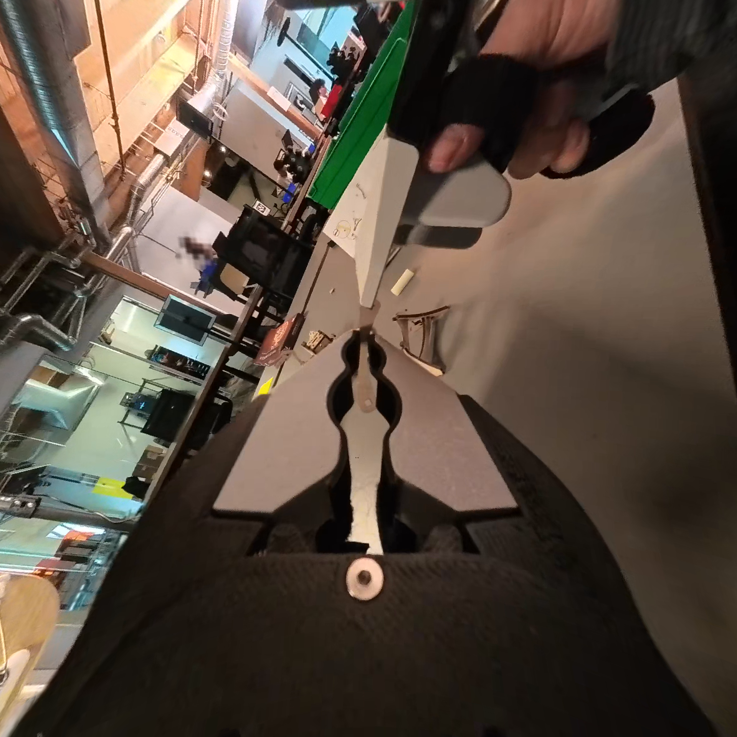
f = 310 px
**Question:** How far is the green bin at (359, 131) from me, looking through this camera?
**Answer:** 48.4 cm

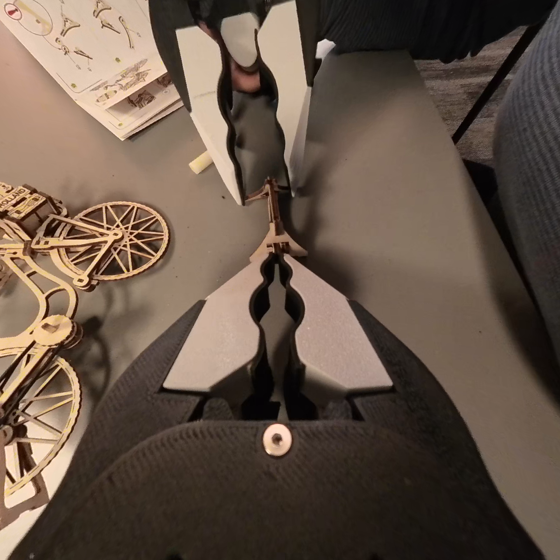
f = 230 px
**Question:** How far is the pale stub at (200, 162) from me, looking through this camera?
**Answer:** 19.0 cm

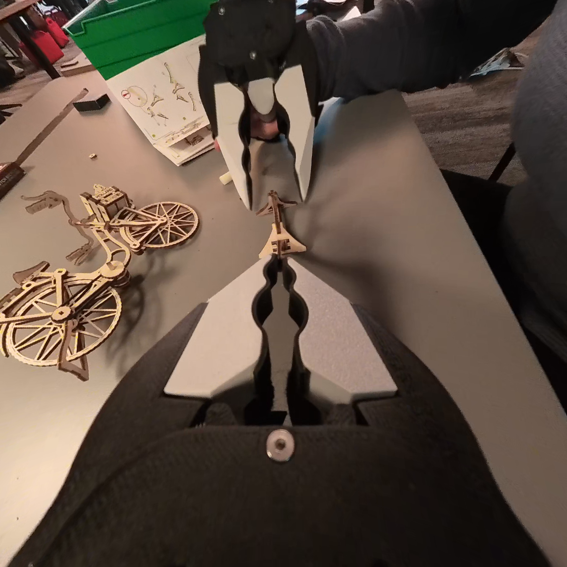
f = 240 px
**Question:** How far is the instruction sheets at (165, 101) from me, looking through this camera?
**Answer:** 33.5 cm

